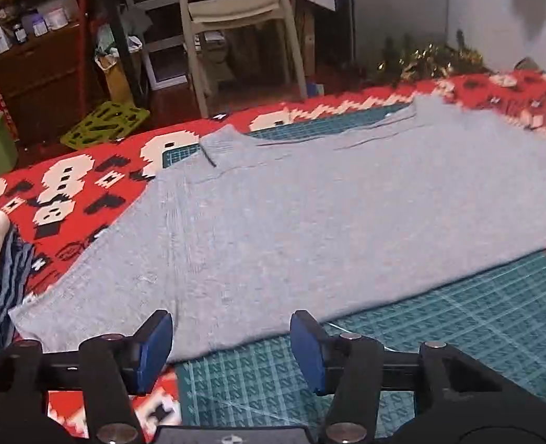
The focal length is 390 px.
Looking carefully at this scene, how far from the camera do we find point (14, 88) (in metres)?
1.35

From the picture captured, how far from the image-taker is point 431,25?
153.2 centimetres

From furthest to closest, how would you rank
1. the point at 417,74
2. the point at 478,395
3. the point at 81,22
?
the point at 417,74
the point at 81,22
the point at 478,395

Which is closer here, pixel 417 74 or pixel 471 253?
pixel 471 253

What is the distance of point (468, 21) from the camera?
57.85 inches

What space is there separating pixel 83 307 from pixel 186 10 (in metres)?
1.06

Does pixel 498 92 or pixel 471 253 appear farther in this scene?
pixel 498 92

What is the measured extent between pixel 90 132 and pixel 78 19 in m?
0.49

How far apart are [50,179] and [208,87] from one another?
4.259ft

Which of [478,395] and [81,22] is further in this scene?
[81,22]

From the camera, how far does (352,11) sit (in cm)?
142.1

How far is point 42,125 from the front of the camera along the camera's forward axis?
1.50 m

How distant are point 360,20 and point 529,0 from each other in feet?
2.40

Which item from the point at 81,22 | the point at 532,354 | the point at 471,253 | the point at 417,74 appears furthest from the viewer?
the point at 417,74

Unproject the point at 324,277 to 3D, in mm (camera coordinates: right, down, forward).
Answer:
(35, 37, 262)

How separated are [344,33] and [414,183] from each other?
57.28 inches

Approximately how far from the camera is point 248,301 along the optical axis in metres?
0.25

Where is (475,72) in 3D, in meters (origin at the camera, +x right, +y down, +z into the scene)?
(0.928, -0.672, 1.501)

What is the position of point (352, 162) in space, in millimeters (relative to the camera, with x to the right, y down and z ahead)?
(71, -52, 339)

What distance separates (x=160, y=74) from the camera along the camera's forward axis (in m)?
1.75

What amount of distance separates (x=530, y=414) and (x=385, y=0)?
171.9 cm

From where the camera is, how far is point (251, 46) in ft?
5.03

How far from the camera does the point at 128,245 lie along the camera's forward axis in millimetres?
303
